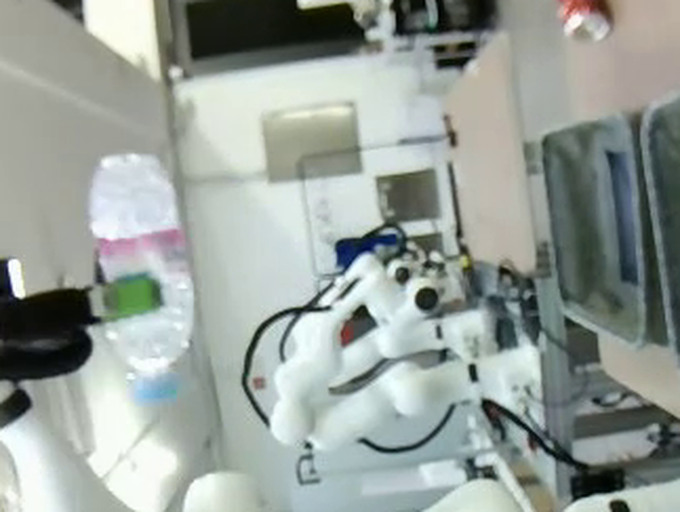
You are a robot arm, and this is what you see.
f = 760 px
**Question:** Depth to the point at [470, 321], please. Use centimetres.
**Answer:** 249.0 centimetres

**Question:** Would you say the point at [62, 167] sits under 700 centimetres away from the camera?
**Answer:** yes

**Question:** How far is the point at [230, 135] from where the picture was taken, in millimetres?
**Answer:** 6459 millimetres

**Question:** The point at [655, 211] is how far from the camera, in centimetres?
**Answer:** 56.4 centimetres

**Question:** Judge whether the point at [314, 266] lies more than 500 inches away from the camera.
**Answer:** no

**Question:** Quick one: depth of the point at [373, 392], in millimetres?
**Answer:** 1973 millimetres

